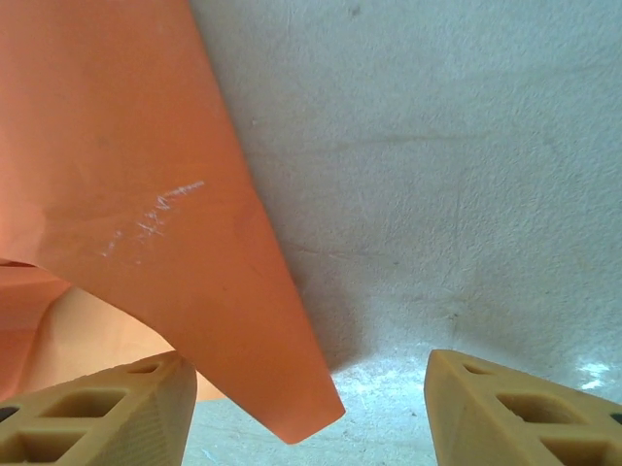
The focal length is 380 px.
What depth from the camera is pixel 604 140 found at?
3.32 inches

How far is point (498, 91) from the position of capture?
91 mm

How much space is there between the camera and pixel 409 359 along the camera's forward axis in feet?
0.365

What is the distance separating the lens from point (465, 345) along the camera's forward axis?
0.104 metres

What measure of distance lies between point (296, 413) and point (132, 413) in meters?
0.052

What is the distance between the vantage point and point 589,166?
86 mm

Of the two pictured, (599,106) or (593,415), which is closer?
(593,415)

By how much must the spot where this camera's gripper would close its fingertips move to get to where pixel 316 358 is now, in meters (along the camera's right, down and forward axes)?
(0.001, 0.002, 0.013)

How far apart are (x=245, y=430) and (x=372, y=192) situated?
0.331 ft

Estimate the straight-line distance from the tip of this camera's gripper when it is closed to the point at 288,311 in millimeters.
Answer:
17

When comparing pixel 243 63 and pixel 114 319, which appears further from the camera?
pixel 114 319

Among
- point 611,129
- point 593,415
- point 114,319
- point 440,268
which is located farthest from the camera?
point 114,319

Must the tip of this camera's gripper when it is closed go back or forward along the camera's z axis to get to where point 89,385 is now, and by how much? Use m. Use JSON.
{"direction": "back", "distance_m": 0.021}

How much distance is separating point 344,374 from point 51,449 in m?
0.081

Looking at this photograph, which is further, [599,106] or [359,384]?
[359,384]

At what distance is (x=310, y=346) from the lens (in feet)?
0.351

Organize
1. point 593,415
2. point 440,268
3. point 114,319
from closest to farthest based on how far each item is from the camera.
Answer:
1. point 593,415
2. point 440,268
3. point 114,319

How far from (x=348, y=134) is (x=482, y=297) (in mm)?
57

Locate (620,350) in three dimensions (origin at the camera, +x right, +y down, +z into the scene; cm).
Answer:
(7.4, 2.8, 9.0)

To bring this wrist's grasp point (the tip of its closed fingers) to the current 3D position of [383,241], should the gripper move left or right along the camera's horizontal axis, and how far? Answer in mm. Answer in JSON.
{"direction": "right", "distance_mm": 20}

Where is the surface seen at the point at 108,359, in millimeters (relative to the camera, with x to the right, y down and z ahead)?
(-87, 56, 164)

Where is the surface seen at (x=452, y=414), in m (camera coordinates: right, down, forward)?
(0.030, 0.038, 0.078)

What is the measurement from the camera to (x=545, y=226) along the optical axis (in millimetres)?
92

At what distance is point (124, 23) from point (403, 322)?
110 mm

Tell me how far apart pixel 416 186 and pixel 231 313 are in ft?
0.191

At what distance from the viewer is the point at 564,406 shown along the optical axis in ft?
0.219

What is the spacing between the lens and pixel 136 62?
9.7 centimetres
